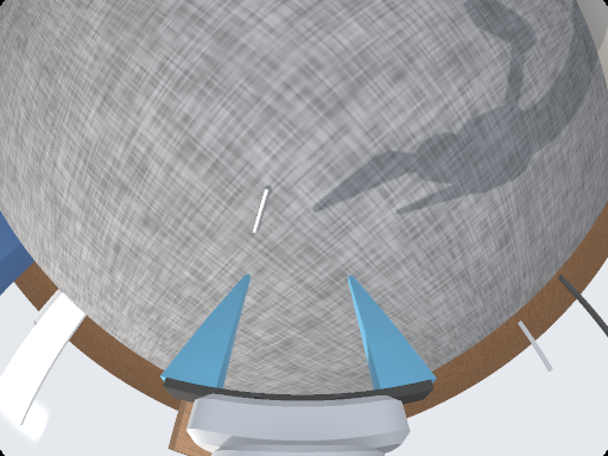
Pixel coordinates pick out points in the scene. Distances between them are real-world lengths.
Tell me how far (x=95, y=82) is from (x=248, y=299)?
1.088 feet

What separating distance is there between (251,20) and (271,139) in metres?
0.116

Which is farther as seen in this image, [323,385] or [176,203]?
[323,385]

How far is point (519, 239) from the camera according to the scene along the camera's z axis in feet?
0.815

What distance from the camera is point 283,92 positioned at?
0.579 ft

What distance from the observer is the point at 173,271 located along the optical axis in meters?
0.266

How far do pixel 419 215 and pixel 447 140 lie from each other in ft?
0.280

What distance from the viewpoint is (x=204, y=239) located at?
24.3 centimetres

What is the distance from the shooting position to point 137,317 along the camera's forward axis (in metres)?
0.318

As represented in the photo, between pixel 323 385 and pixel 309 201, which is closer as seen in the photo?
pixel 309 201

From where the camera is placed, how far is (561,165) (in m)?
0.190

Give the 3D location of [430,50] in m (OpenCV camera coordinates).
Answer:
(0.118, -0.166, 0.152)

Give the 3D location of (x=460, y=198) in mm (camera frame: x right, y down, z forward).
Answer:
(175, -33, 221)

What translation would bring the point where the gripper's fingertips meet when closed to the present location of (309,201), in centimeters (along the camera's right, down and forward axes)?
(0.9, -6.4, 4.7)

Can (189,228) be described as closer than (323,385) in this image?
Yes

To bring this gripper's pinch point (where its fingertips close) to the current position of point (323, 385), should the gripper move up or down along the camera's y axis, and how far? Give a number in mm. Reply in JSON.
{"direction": "down", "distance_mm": 287}

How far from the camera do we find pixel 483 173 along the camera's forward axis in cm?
20.7

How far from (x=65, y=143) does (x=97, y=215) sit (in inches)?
4.46

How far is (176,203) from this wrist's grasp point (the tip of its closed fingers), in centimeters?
15.4

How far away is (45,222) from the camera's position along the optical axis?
0.754 feet

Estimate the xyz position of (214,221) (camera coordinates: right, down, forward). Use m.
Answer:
(-0.094, -0.007, 0.233)

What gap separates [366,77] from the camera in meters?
0.170

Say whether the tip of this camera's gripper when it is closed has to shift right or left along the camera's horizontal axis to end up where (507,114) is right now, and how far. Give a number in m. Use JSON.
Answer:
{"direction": "right", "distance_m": 0.235}

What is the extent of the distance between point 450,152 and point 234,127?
0.697ft

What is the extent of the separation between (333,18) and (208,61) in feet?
0.380
